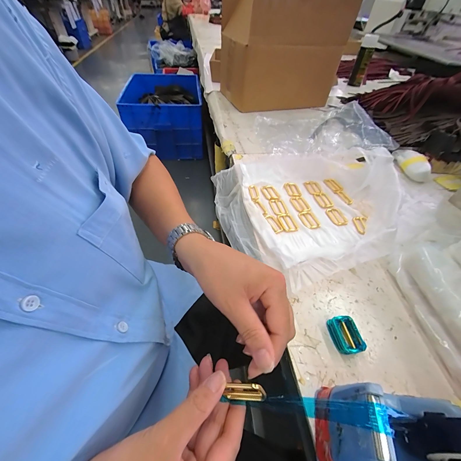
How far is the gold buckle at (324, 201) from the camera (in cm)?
48.9
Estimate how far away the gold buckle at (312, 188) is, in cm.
52.2
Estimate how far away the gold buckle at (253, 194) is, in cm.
48.8
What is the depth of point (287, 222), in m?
0.435
